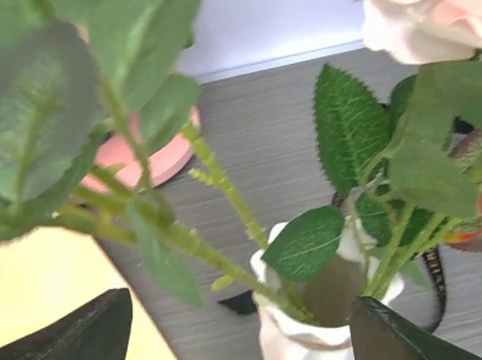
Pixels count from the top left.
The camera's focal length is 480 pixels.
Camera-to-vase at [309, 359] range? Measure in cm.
24.4

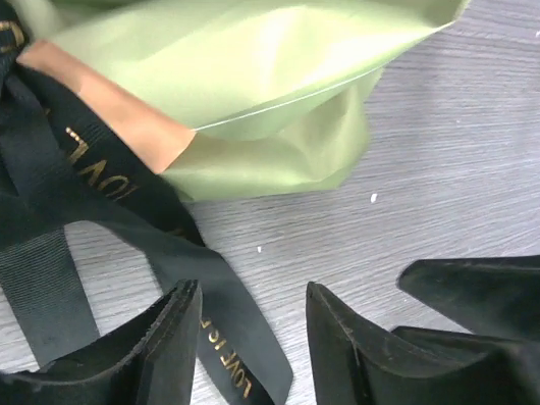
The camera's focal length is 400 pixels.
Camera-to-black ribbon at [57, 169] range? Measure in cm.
8.7

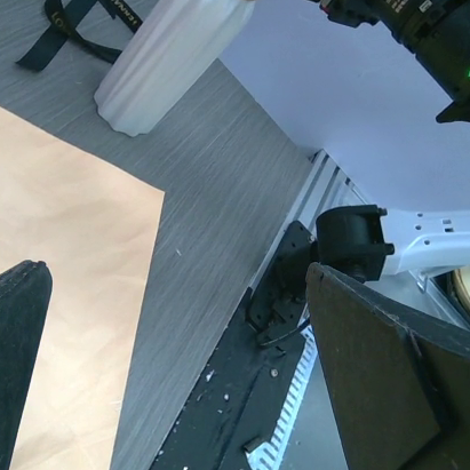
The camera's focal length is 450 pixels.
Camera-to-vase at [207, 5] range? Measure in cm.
39.5

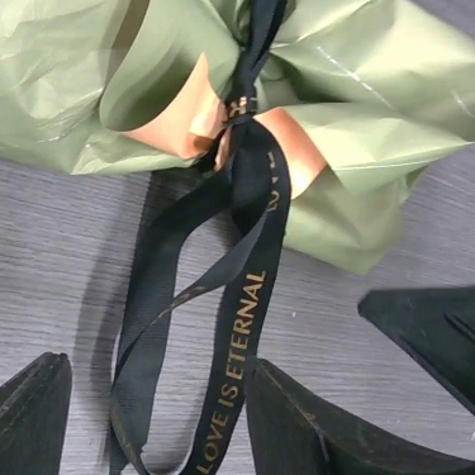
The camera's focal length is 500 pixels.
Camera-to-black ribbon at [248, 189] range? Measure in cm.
20.0

